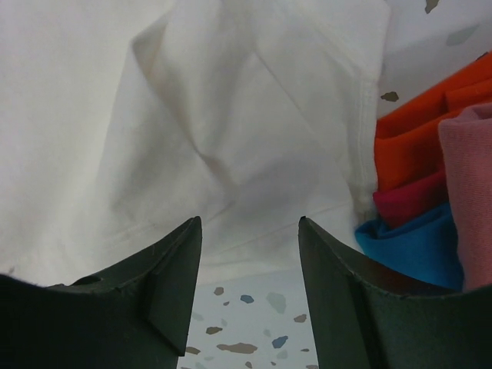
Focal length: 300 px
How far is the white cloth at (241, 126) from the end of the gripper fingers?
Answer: 5 centimetres from the fingertips.
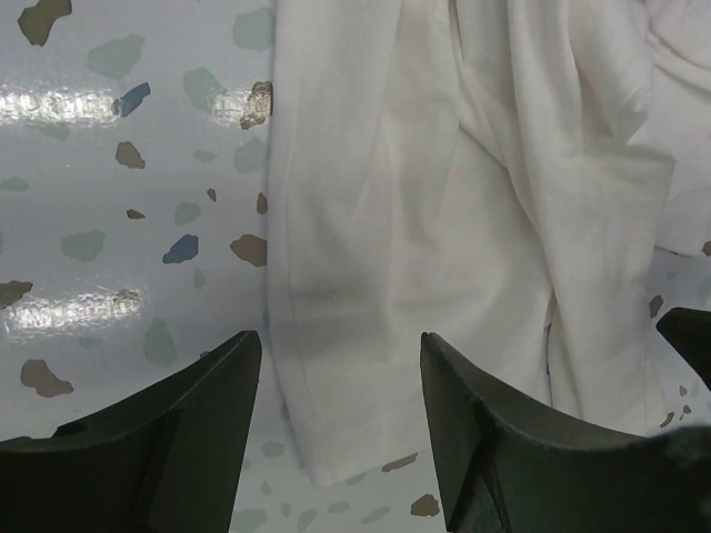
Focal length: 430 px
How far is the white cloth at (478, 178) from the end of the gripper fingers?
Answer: 11 centimetres from the fingertips.
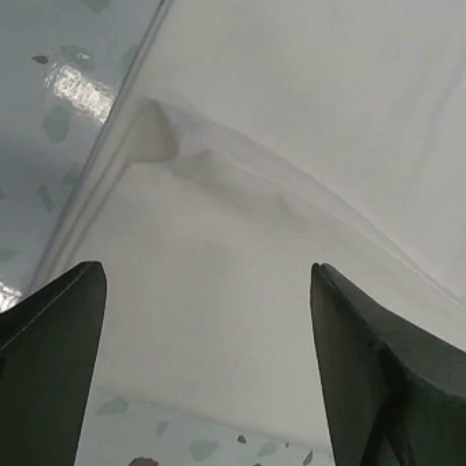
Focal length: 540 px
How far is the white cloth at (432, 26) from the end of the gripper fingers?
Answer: 20 centimetres from the fingertips.
